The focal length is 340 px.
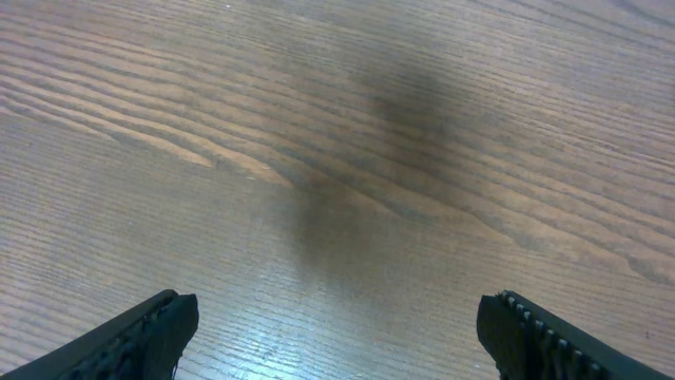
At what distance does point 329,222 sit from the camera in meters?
0.240

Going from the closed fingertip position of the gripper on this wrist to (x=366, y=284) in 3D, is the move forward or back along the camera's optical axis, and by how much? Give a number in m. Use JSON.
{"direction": "forward", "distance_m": 0.135}

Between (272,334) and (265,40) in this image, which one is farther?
(265,40)

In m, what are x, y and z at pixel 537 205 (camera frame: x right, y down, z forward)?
(0.142, 0.011, 0.246)

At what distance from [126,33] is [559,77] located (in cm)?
35.2

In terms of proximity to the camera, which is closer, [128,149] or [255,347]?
[255,347]

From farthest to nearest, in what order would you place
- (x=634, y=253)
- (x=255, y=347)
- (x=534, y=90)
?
(x=534, y=90) → (x=634, y=253) → (x=255, y=347)

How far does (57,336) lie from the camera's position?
0.217 metres

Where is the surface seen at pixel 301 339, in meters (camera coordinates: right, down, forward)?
(-0.025, 0.096, 0.221)

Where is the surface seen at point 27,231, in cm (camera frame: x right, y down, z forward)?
(-21.5, 2.8, 23.4)

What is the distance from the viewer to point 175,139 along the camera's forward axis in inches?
9.94

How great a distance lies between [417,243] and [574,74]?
0.192 meters

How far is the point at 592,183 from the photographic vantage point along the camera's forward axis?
25.1 cm

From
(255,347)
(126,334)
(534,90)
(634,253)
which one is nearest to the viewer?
(126,334)

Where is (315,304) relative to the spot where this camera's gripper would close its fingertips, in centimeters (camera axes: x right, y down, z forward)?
(-1.5, 4.1, 13.1)

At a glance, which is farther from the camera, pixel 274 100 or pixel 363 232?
pixel 274 100

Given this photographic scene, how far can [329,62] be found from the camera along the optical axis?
272mm

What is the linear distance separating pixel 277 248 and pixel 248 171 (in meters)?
0.060

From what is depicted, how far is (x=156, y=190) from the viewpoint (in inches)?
9.56

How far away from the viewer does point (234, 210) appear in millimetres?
240

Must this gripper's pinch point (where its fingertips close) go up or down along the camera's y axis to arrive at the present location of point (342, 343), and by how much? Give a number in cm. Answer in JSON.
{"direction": "down", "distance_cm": 6.5}

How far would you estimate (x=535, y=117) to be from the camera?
0.264 meters

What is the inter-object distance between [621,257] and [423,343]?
15.4 centimetres

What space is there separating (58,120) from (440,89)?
291mm

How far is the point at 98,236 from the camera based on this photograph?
23.4 cm

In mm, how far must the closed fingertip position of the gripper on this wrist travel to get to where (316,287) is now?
138

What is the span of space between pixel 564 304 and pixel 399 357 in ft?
0.388
